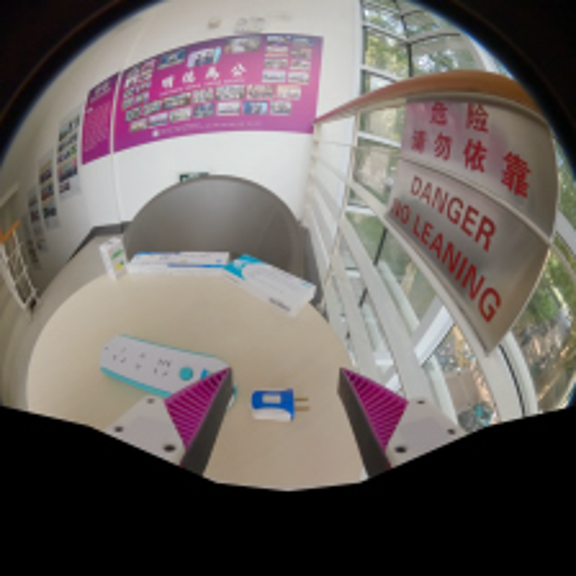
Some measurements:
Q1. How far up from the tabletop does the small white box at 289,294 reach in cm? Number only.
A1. 2.9

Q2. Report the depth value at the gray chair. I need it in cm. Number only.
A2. 96.4

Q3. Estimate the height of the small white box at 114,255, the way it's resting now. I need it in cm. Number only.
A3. 7.3

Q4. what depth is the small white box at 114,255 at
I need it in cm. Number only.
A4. 35.0

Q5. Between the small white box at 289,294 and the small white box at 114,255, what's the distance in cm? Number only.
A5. 36.2

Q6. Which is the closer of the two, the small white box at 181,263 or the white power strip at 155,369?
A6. white power strip

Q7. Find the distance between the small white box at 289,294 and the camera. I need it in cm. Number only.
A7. 35.5

